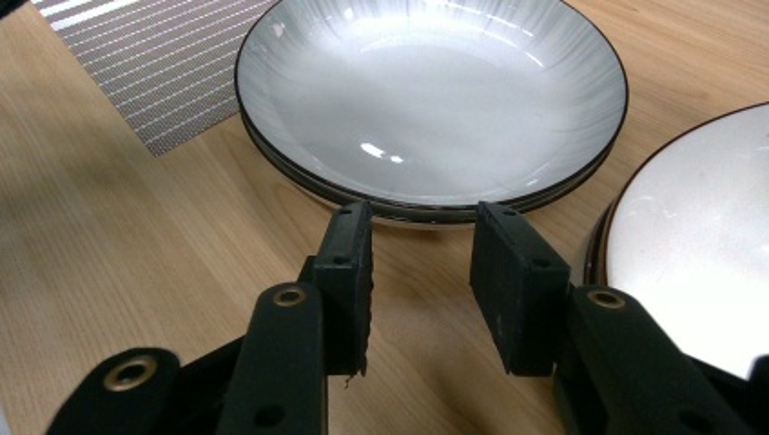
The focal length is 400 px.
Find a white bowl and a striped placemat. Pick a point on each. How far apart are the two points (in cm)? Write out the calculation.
White bowl: pixel (428, 106), depth: about 20.9 cm
Striped placemat: pixel (153, 48), depth: about 25.2 cm
Offset in the image plane: about 17.9 cm
Depth offset = 25.2 - 20.9 = 4.3 cm
Distance = sqrt(offset in the image plane^2 + depth offset^2) = sqrt(17.9^2 + 4.3^2) = 18.4 cm
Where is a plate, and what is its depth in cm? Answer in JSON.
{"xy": [693, 196], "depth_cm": 10.4}
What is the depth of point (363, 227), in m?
0.092
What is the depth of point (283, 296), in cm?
7.1
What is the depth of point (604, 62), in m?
0.186
